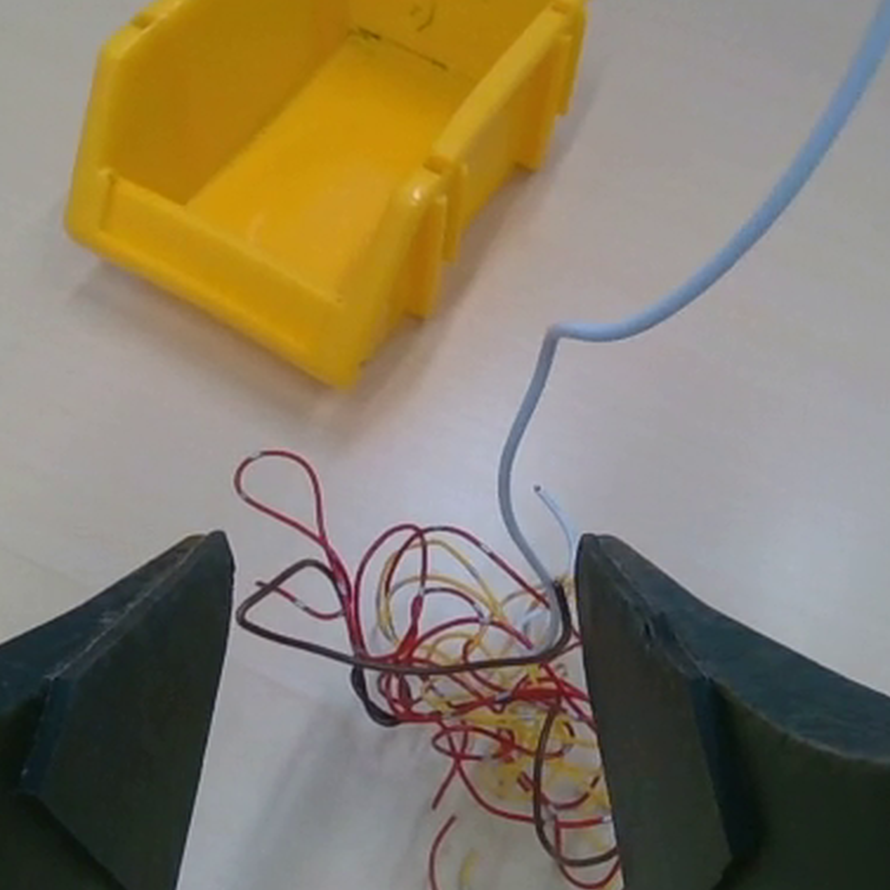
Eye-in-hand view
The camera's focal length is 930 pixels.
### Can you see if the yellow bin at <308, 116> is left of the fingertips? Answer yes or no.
yes

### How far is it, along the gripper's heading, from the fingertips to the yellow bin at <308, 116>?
10.8 in

